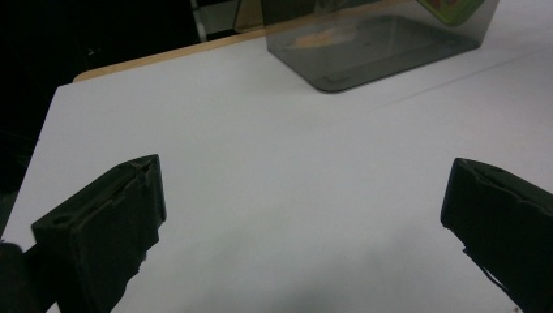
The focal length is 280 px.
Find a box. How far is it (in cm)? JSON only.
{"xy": [348, 42], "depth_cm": 25.6}
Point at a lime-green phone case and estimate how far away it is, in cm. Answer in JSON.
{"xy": [454, 16], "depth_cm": 28.9}
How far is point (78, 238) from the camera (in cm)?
5.6
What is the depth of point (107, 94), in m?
0.34
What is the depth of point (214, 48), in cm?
41.8
